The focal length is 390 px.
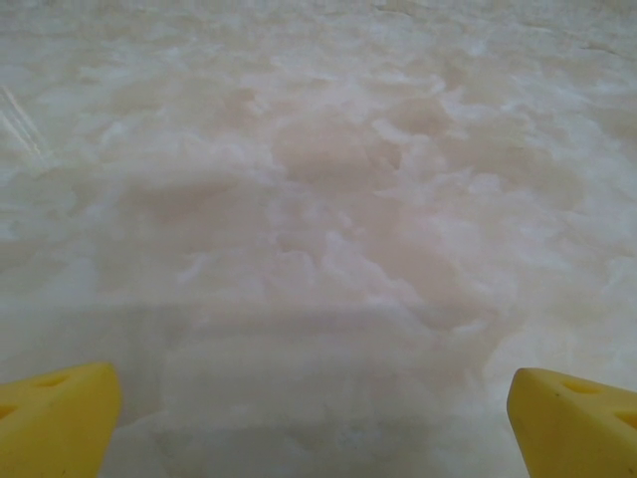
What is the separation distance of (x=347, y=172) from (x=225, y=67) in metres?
0.12

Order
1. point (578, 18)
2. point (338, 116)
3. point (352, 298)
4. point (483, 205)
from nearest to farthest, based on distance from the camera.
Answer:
point (352, 298), point (483, 205), point (338, 116), point (578, 18)

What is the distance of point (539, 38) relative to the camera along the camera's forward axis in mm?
300

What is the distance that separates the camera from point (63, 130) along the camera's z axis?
0.708 feet

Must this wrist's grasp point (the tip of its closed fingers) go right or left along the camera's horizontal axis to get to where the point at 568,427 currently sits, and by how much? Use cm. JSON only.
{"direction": "right", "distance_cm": 4.8}

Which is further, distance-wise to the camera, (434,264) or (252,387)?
(434,264)

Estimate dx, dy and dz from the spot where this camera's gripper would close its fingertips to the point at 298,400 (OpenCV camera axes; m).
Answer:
(-0.006, 0.022, 0.046)

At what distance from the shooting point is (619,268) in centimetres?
17.9

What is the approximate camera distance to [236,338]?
152mm

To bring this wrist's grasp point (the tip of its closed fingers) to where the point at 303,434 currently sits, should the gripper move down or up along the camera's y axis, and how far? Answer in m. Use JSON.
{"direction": "down", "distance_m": 0.031}

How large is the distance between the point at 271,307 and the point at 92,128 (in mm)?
151

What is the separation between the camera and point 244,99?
0.24 meters

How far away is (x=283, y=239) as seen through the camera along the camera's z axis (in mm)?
180

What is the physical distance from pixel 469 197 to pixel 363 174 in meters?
0.06

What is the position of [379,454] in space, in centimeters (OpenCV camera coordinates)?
(2.3, 7.1, 13.1)

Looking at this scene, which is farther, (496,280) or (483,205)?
(483,205)

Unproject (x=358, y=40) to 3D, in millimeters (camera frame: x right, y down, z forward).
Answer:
(34, -148, 286)

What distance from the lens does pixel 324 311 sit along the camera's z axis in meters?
0.16

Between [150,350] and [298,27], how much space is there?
25.4 centimetres

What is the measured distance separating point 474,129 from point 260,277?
158 mm

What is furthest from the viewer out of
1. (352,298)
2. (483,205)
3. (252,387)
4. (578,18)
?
(578,18)

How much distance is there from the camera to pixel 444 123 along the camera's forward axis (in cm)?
23.4

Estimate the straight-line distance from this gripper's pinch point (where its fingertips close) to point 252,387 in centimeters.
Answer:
5.6

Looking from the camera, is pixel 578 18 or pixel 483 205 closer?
pixel 483 205

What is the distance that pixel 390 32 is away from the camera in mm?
295

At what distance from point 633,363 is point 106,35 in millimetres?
357

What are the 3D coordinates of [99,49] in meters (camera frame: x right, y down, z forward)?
(-0.146, -0.132, 0.265)
